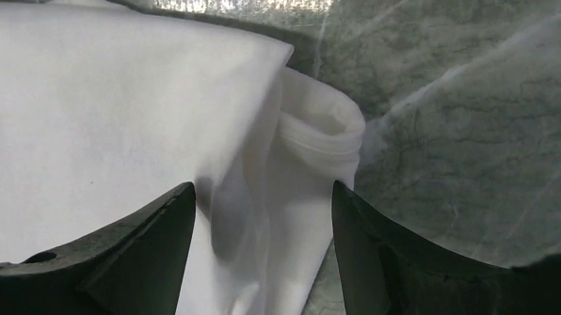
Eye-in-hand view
Would you say the white cloth near 103,105 is left or right of the gripper?
Answer: left
Would a 2 inches advance of the TCP along its approach vector fall short of the white cloth near 103,105? (yes/no)
Answer: no
